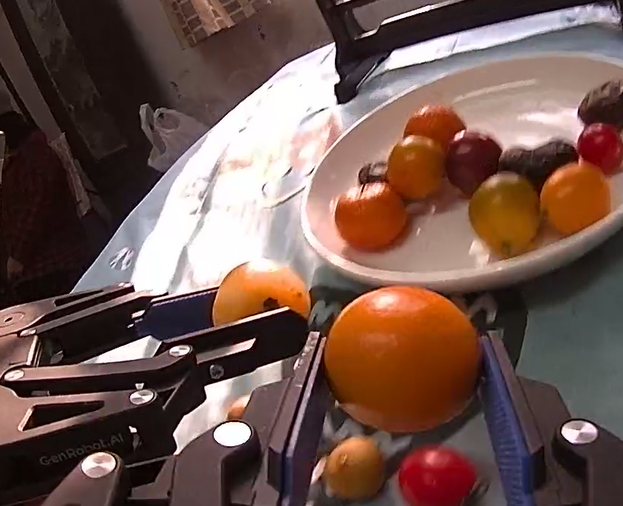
more remote of the red tomato at (437, 484) and the spot at pixel (252, 65) ... The spot at pixel (252, 65).
the spot at pixel (93, 257) to the spot at pixel (327, 259) depth separation ... 167.0 centimetres.
the spot at pixel (278, 236) range from camera ... 38.2 centimetres.
the spot at pixel (616, 28) z distance from camera ... 37.2 centimetres.
sensor-to-spot at pixel (145, 262) distance ... 47.3 centimetres.
